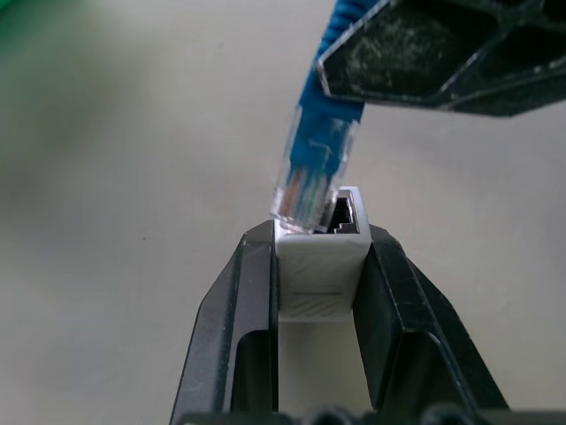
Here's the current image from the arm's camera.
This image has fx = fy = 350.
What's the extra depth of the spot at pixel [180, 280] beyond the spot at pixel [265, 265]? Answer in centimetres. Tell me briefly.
3.3 cm more distance.
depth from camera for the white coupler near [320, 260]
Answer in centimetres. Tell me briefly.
I'd estimate 7.6 cm.
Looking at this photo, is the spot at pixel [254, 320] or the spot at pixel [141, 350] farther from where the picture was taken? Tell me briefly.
I'd go with the spot at pixel [141, 350].
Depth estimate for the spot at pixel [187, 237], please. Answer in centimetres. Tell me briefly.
10.9 cm or so.
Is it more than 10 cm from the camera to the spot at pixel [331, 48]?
No.
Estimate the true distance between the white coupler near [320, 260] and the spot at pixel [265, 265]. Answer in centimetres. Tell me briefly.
It's about 1.3 cm.
